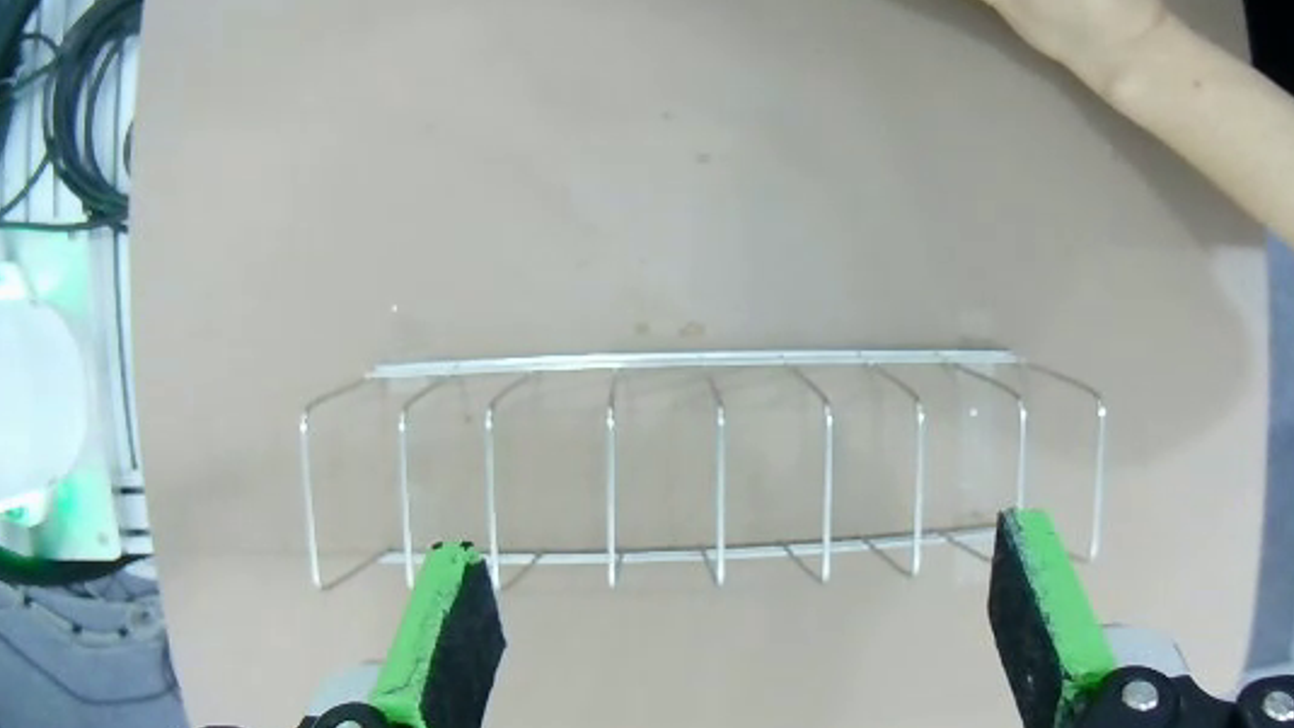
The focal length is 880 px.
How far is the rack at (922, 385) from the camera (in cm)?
40.5
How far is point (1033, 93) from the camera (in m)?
0.408
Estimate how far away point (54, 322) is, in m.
0.451
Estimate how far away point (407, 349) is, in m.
0.377
